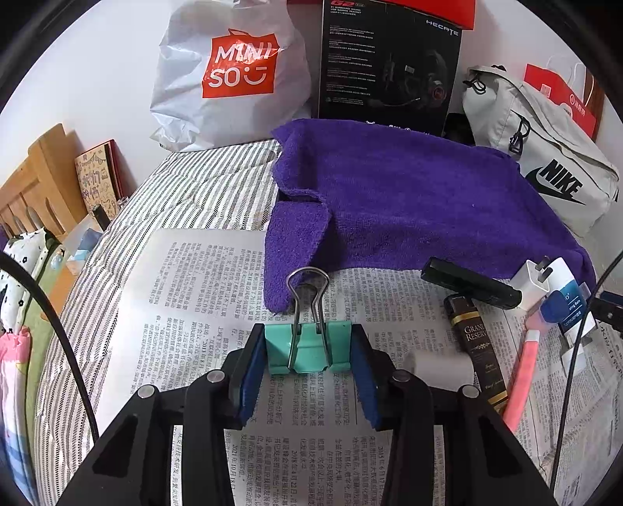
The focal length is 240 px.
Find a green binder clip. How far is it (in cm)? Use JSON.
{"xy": [301, 348], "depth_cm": 10.7}
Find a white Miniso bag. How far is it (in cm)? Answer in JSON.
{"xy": [232, 74], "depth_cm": 19.1}
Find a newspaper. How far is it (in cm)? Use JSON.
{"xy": [191, 304], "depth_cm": 13.1}
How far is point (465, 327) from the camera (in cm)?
11.6
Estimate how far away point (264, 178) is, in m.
0.227
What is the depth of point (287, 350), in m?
0.107
